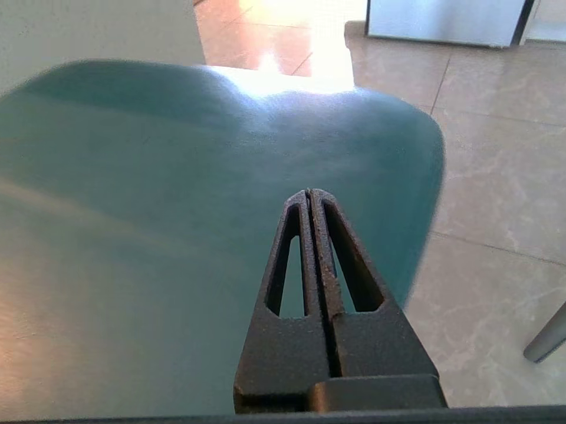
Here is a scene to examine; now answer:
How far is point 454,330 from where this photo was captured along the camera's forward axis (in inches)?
31.67

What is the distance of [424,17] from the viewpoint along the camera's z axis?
1.67 meters

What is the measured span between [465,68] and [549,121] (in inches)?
17.66

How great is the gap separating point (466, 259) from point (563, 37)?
1314mm

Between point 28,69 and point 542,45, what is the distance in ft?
6.48

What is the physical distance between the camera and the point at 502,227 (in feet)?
3.25

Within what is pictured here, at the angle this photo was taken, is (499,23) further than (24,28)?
Yes

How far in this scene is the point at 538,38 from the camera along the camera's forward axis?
1.65 m

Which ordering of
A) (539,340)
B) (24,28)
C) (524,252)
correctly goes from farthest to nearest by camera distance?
(524,252)
(539,340)
(24,28)

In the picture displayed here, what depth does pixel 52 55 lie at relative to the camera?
0.57 meters

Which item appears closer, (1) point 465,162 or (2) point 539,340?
(2) point 539,340

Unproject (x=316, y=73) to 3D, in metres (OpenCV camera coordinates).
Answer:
(0.146, -0.601, 1.651)

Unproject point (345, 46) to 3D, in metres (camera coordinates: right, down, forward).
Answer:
(0.300, -0.794, 1.821)

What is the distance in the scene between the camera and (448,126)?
1.31m

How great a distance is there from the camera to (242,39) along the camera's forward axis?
6.504 feet

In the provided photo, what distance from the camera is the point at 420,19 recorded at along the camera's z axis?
168.0 cm

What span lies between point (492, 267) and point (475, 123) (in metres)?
0.62

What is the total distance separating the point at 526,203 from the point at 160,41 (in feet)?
3.32

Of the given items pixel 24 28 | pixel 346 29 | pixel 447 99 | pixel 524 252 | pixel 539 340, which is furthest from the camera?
pixel 346 29

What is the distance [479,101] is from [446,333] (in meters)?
0.98

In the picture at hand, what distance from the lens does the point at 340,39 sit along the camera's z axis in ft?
6.16

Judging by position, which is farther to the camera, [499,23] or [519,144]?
[499,23]

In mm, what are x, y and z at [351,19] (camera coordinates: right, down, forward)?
(370, -1047, 2054)
